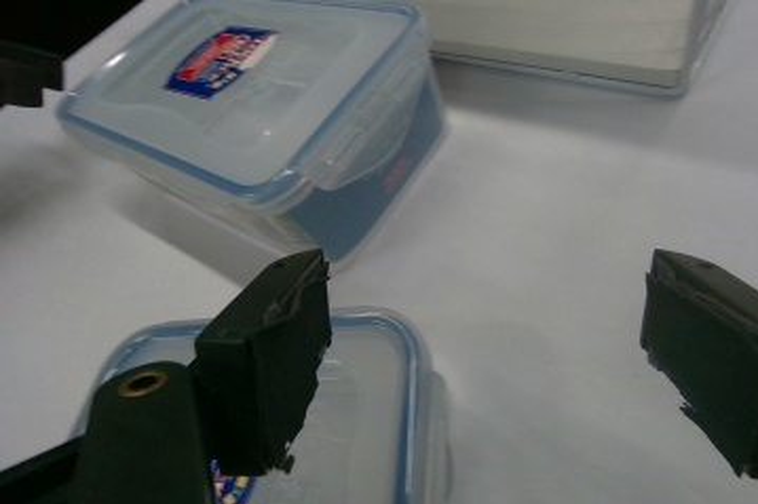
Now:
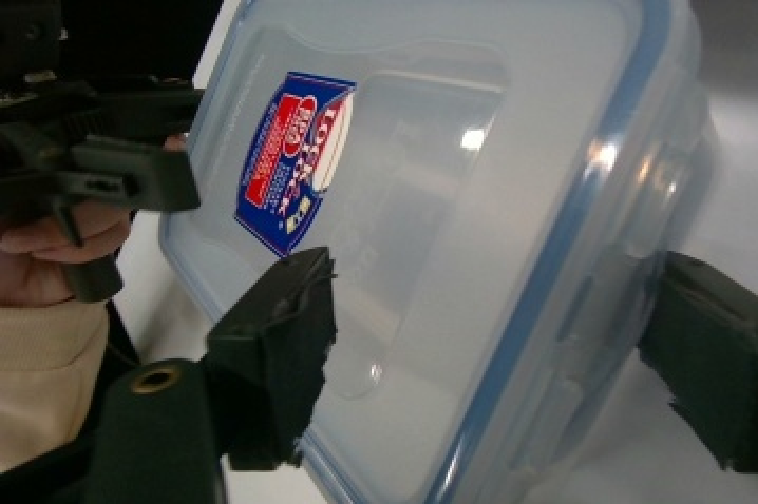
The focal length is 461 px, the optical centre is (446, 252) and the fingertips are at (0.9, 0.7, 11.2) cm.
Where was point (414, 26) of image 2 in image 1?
[314, 17]
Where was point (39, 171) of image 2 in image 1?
out of view
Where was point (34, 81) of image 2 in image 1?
out of view
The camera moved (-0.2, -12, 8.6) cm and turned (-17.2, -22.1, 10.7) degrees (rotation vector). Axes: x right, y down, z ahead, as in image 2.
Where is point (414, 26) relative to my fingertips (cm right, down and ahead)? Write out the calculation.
In image 1: (314, 17)
Lens distortion: small
Corrected for the turn = (314, 17) rotated by (17.2, 22.1, -10.7) degrees = (425, -154)
Shift in y = -154 - 26 = -180 px
Pixels from centre = -154 - 252 = -406 px
Depth = (focal length * move down - pixels from centre * move ahead) / shift = (461 * (-12) - (-406) * 8.6) / (-180) = (-5532 - (-3491.6)) / (-180) = -2040.4 / (-180) = 11.3 cm
Right of the camera = (x - centre x) * depth / focal length = (414 - 446) * 11.3 / 461 = -0.8 cm
Down from the camera = (y - centre y) * depth / focal length = (26 - 252) * 11.3 / 461 = -5.5 cm
From the fingertips = (right, down, depth) - fingertips = (-0.8, -5.5, 11.3) - (0.9, 0.7, 11.2) = (-1.7, -6.2, 0.1) cm
Between the fingers? no
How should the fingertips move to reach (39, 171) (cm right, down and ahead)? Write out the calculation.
In image 1: out of view, so can't triangulate
Depth ~ 16.2 cm
Right of the camera ~ -14.5 cm
Down from the camera ~ -2.9 cm
From the fingertips = (right, down, depth) - fingertips = (-14.5, -2.9, 16.2) - (0.9, 0.7, 11.2) = (-15.4, -3.6, 5.0) cm
Between the fingers? no
